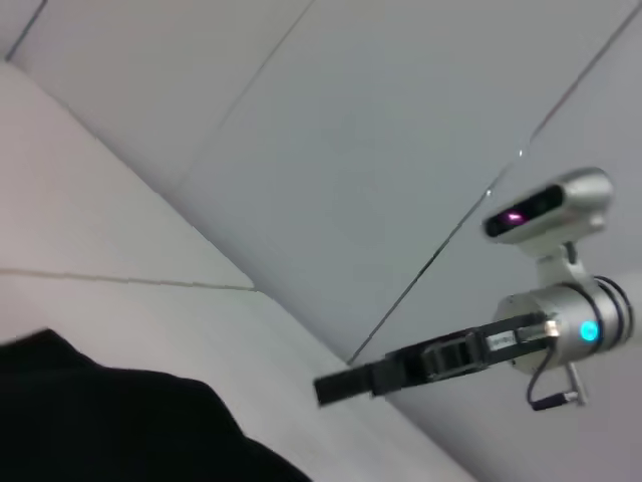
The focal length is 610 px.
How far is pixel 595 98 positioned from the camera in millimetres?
770

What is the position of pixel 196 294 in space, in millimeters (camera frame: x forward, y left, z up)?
(672, 130, -55)

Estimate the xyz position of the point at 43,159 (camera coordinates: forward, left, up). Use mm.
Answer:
(713, 312, 99)

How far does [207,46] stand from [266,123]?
155 millimetres

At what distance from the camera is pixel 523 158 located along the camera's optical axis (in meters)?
0.791

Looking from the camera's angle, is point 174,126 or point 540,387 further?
point 174,126

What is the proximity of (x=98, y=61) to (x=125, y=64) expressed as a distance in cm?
5.0

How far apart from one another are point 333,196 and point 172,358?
419mm

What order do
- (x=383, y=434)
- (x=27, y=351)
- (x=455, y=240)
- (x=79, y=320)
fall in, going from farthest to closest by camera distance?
(x=455, y=240) → (x=383, y=434) → (x=79, y=320) → (x=27, y=351)

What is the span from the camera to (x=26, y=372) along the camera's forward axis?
34.4 centimetres

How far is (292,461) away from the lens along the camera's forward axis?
0.488 meters

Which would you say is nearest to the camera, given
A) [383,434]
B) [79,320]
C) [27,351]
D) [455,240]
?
[27,351]

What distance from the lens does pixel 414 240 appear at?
0.827m

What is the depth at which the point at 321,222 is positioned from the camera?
2.840 ft

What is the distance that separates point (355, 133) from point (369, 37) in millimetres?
134

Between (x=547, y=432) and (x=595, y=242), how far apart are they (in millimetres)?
241

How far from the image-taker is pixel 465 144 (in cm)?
81.3

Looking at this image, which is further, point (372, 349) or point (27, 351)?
point (372, 349)

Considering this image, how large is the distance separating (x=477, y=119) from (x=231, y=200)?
1.200ft

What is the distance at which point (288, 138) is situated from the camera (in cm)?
88.6

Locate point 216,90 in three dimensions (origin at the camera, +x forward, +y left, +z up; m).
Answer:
(0.921, 0.147, 0.231)

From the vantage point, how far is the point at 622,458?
734mm

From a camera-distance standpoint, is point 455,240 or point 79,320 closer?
point 79,320
